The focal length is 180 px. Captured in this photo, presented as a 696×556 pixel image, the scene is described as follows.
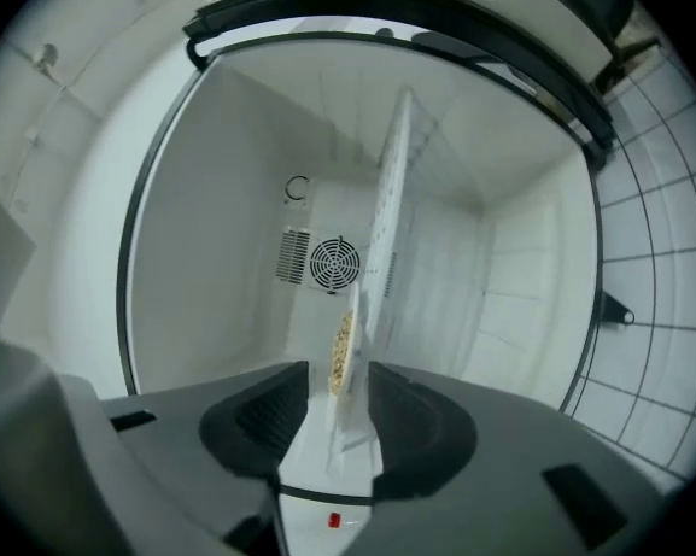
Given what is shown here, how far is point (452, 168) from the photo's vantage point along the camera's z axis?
0.222 m

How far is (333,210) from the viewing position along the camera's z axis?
0.957 feet

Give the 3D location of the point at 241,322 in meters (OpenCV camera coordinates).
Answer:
(-0.164, 0.070, 0.252)

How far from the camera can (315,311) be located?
29.8 centimetres

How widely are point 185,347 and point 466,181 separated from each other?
43.9cm

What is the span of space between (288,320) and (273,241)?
0.137 meters

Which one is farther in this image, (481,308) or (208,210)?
(481,308)

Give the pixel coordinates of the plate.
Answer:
(343, 353)

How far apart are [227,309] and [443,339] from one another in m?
0.351

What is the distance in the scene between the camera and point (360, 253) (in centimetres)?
28.9

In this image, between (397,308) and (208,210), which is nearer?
(208,210)

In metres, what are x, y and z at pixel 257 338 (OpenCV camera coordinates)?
(-0.156, 0.106, 0.287)

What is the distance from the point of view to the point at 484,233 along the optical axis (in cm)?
28.6

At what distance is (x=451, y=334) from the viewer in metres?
0.298

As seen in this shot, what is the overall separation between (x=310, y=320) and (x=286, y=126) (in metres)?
0.296

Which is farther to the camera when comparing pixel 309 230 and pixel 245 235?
pixel 309 230

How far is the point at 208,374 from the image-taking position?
18.5 centimetres

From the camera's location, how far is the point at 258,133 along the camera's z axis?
18.7 cm
